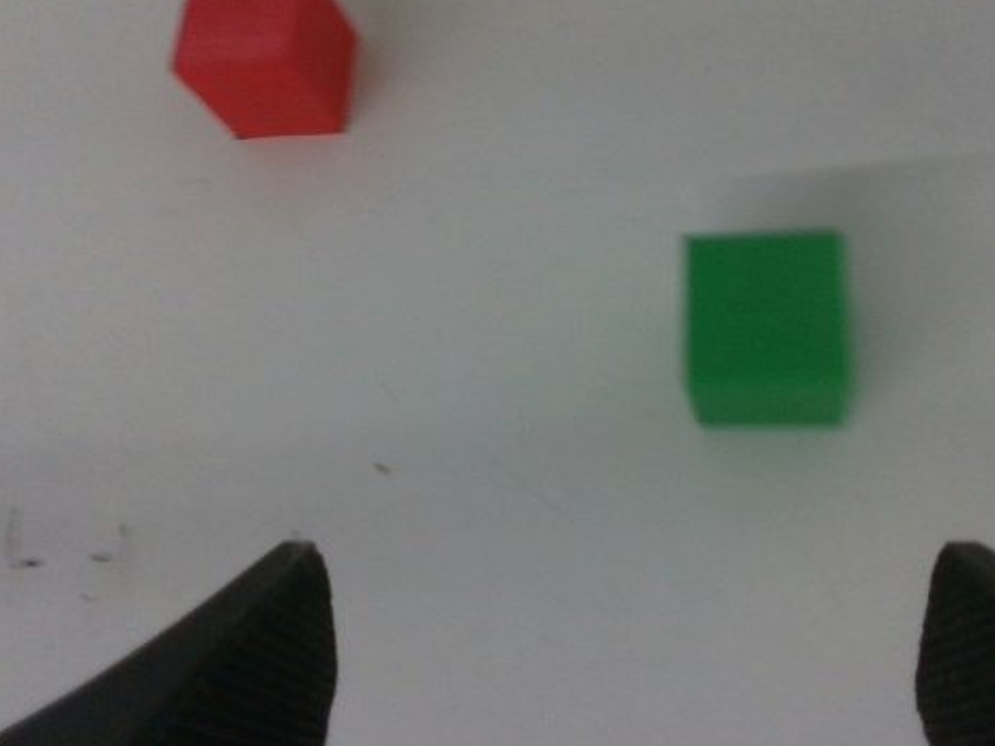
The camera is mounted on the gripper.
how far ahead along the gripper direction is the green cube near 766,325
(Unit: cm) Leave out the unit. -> 18
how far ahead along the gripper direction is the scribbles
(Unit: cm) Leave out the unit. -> 23
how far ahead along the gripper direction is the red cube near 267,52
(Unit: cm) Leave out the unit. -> 28
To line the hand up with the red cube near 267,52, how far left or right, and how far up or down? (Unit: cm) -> 12 to the left, 5 up
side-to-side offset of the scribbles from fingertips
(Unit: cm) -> 20 to the left
